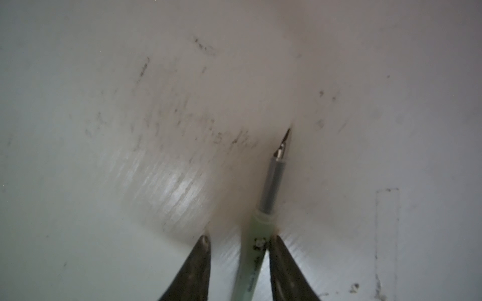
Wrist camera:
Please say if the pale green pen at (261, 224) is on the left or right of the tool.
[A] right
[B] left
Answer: A
